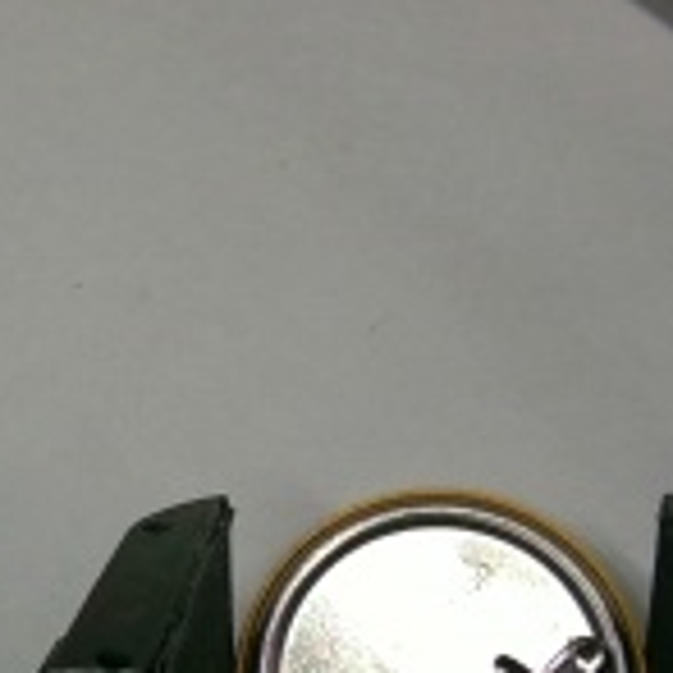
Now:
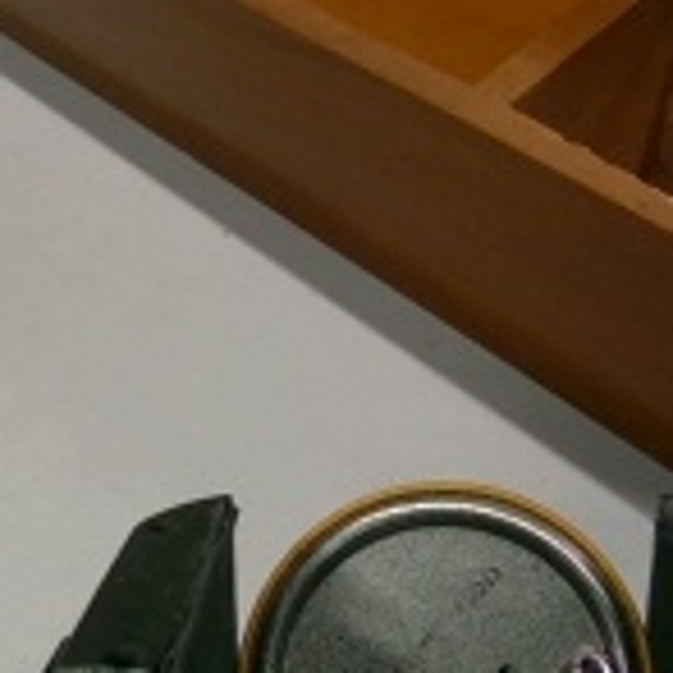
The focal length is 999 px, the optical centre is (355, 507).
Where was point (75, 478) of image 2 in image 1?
[156, 79]
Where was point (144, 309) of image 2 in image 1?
out of view
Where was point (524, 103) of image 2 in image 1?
out of view
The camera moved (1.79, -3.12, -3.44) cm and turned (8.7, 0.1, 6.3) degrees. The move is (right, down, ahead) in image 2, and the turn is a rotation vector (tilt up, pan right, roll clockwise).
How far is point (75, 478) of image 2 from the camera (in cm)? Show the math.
In image 1: (156, 79)
Lens distortion: small
Without the rotation = (156, 79) rotated by (-8.7, -0.1, -6.3) degrees = (129, 271)
Parallax in y = 271 − 478 = -207 px
Pixels from centre = 271 − 507 = -236 px
Depth = (focal length × move down − pixels from centre × move ahead) ÷ parallax = (999 × (-3.12) − (-236) × (-3.44)) ÷ (-207) = (-3116.88 − 811.84) ÷ (-207) = -3928.72 ÷ (-207) = 19.0 cm
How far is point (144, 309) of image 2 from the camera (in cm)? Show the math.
In image 1: out of view, so can't triangulate
Depth ≈ 20.8 cm
